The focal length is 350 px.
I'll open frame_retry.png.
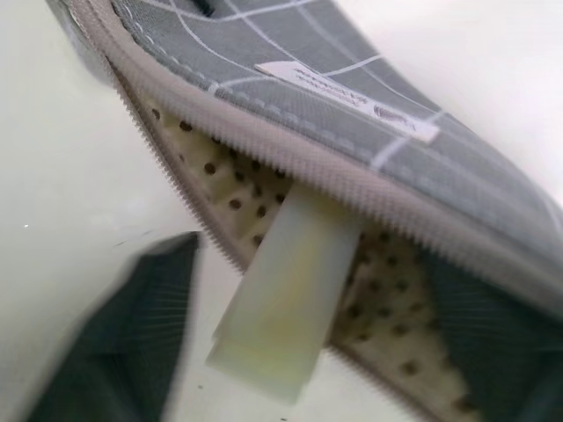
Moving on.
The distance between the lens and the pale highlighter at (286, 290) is 79mm.
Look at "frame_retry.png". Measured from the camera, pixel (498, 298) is 67mm away.
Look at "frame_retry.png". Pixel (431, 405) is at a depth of 78mm.
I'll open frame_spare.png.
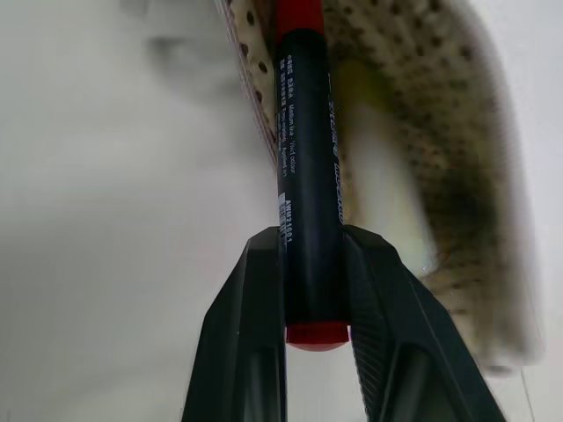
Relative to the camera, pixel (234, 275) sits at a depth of 74mm.
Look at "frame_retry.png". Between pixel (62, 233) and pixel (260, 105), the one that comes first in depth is pixel (260, 105).
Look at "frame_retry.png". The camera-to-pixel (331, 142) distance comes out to 65mm.
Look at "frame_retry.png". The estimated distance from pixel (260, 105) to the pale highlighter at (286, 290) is 41mm.
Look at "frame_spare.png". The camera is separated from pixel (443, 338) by 60mm.
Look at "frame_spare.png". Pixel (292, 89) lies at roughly 107mm from the camera.
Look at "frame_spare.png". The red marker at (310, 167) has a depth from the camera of 100mm.
